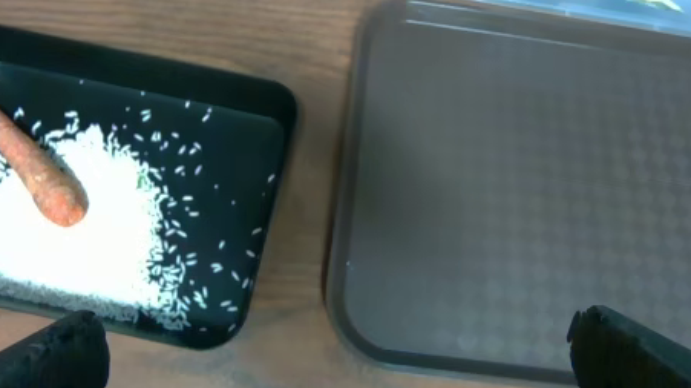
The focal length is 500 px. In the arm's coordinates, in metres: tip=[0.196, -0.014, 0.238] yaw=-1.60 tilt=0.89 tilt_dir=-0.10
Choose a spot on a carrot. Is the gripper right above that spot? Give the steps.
Carrot: at (54, 189)
Going straight down, the gripper lands at: (299, 373)
Offset right in the picture ≈ -0.166 m
Offset up in the picture ≈ 0.107 m
Picture right, in the arm's axes = (cos(yaw), sin(yaw)) = (cos(-1.60), sin(-1.60)) = (-0.029, -1.000)
Picture up, in the arm's axes = (-sin(yaw), cos(yaw)) = (1.000, -0.029)
Move = offset right × picture right + offset up × picture up = -0.166 × (-0.029, -1.000) + 0.107 × (1.000, -0.029) = (0.112, 0.163) m
Target = tip + move = (0.196, -0.014) + (0.112, 0.163) = (0.308, 0.149) m
Length of the move = √(0.112² + 0.163²) = 0.198 m
Lined up (within 0.02 m)? 0.198 ≥ 0.02, so no
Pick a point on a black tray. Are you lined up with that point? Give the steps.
Black tray: at (582, 172)
Going straight down, the gripper lands at: (299, 373)
Offset right in the picture ≈ 0.217 m
Offset up in the picture ≈ 0.148 m
Picture right, in the arm's axes = (cos(yaw), sin(yaw)) = (cos(-1.60), sin(-1.60)) = (-0.029, -1.000)
Picture up, in the arm's axes = (-sin(yaw), cos(yaw)) = (1.000, -0.029)
Move = offset right × picture right + offset up × picture up = 0.217 × (-0.029, -1.000) + 0.148 × (1.000, -0.029) = (0.142, -0.221) m
Target = tip + move = (0.196, -0.014) + (0.142, -0.221) = (0.338, -0.235) m
Length of the move = √(0.142² + (-0.221)²) = 0.263 m
Lined up (within 0.02 m)? 0.263 ≥ 0.02, so no
